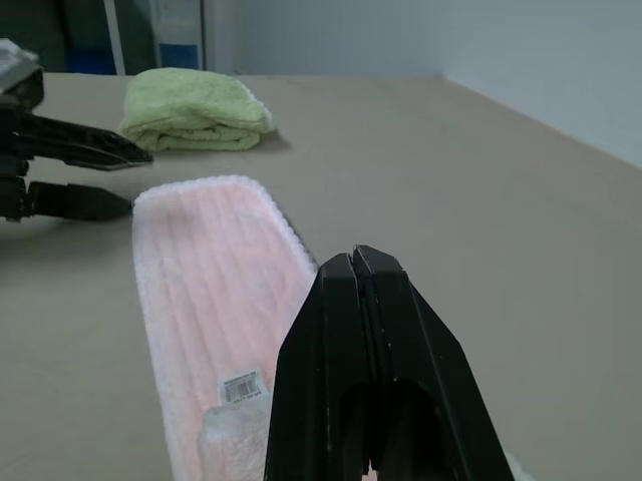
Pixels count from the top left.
- Less than 42 centimetres between the lens and the small white tag? Write 1 for yes and 0 for no. It may not be in the frame, in which case answer 'absent'.
= 1
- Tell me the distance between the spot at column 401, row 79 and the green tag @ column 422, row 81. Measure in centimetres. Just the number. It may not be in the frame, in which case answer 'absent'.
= absent
- For this image, is the camera closer to the spot at column 165, row 373 or not, when compared with the spot at column 74, row 210? Write 1 for yes and 0 for no.
= 1
